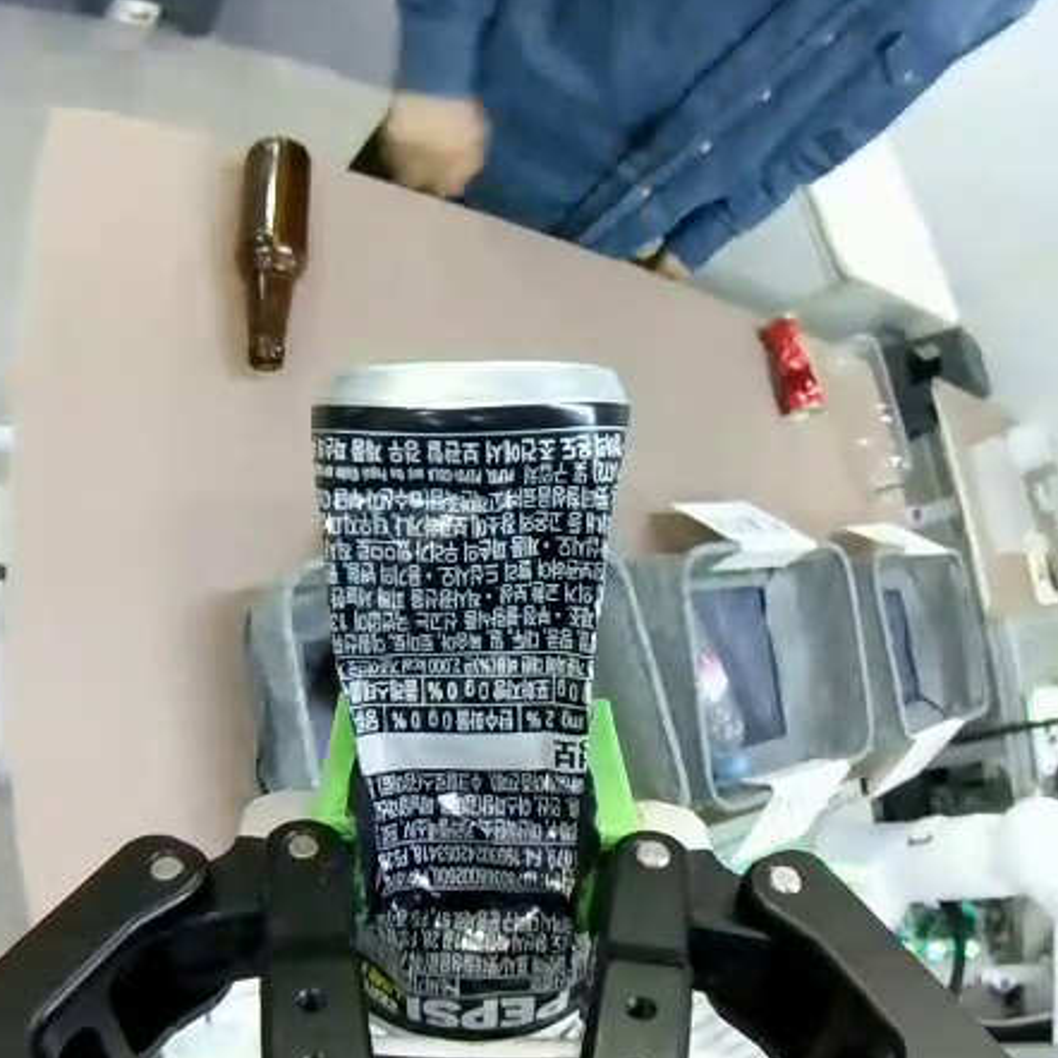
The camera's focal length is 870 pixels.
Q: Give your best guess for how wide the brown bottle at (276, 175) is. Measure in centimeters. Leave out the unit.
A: 4.9
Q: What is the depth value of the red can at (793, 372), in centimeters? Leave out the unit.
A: 99.9
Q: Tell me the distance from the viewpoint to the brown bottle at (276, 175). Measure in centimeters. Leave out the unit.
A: 61.1
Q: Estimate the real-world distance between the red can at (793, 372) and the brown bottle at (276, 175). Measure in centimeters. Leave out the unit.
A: 70.1
